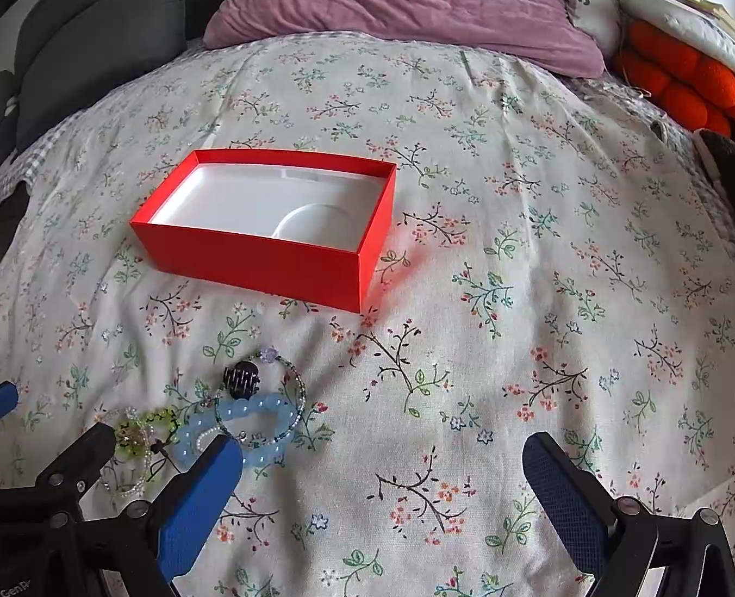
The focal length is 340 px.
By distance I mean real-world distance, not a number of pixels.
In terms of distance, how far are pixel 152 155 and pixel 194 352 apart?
11.35 inches

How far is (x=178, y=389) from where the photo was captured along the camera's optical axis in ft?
0.623

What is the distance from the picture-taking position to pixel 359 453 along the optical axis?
0.551 ft

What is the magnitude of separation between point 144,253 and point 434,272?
0.809 feet

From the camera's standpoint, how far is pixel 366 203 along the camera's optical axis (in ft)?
0.707

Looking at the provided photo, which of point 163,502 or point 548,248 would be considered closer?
point 163,502

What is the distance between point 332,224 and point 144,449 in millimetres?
192

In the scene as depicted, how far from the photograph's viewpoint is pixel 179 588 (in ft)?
0.385

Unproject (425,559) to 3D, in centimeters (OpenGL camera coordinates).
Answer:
(2.9, -13.5, -13.4)

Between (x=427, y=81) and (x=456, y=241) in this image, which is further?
(x=427, y=81)

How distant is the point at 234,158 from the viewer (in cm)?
24.4

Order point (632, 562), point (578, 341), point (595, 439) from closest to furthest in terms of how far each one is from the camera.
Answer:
point (632, 562) < point (595, 439) < point (578, 341)

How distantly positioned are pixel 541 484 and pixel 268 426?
15.2 centimetres

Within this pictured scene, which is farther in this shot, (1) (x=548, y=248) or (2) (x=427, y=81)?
(2) (x=427, y=81)

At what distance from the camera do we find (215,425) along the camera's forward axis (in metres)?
0.181

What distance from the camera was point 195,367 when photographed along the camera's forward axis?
0.649 ft

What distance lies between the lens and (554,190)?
28.1 cm

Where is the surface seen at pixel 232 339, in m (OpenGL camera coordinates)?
(-0.089, -0.025, -0.208)

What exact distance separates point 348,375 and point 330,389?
0.013 m

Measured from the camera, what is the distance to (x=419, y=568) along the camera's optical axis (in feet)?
0.432

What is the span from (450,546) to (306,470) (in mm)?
90

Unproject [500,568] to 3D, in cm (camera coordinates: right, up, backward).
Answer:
(7.2, -14.5, -12.8)

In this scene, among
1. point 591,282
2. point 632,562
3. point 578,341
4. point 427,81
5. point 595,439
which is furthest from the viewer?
point 427,81
